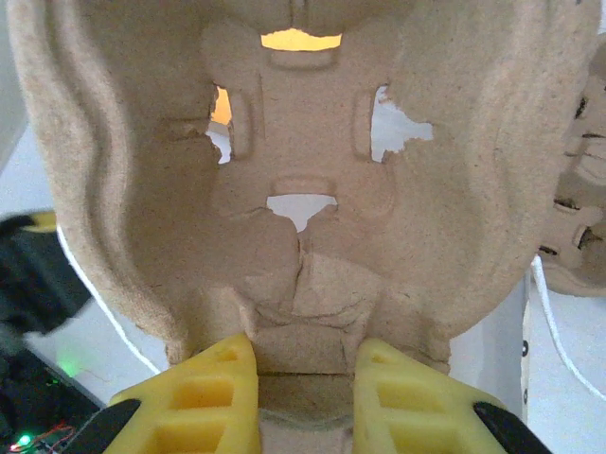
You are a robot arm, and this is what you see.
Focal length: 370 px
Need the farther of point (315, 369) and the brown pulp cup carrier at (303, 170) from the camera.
the brown pulp cup carrier at (303, 170)

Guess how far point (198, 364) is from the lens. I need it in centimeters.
7.7 centimeters

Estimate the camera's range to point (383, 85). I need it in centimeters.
11.1 centimeters

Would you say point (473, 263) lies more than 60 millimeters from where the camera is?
yep

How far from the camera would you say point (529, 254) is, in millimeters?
79 millimeters

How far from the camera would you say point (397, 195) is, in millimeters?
113 millimeters

